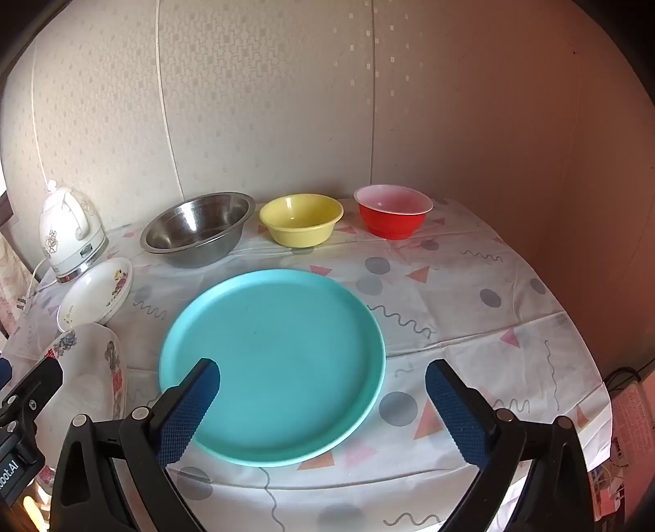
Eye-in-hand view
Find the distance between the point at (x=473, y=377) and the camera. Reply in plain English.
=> Around 18.6 cm.
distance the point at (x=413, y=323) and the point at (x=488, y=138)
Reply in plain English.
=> 54.5 cm or so.
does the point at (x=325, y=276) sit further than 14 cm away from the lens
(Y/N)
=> Y
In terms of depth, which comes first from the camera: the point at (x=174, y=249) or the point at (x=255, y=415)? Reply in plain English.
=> The point at (x=255, y=415) sits closer.
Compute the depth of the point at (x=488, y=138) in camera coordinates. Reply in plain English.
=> Its depth is about 43.6 cm.
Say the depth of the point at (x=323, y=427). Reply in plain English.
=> 16.4 cm.
